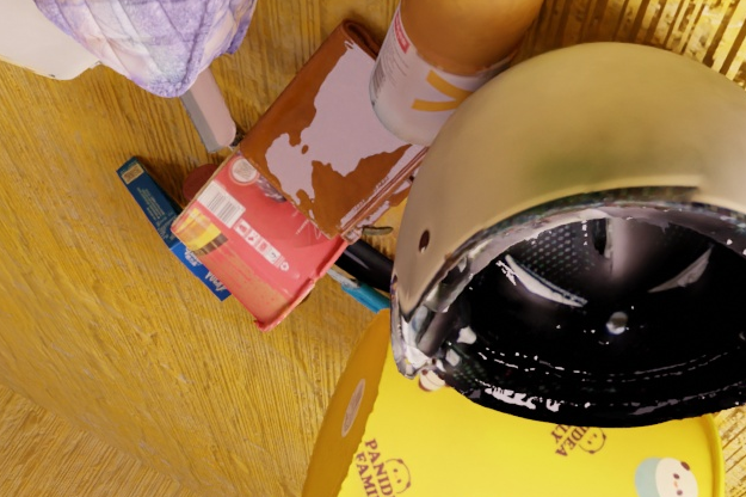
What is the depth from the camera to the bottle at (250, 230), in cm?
100.0
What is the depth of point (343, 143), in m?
0.694
